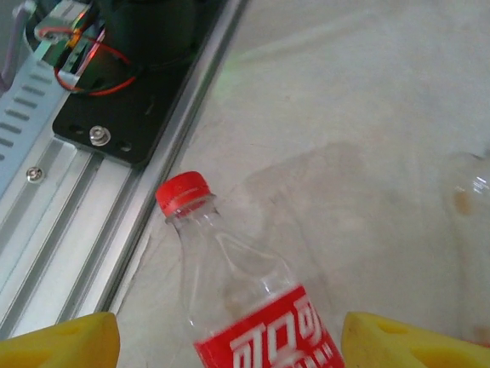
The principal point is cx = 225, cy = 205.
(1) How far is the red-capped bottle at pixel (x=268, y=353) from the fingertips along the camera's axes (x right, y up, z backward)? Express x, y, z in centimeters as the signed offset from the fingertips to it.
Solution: (1.8, -3.0, -5.5)
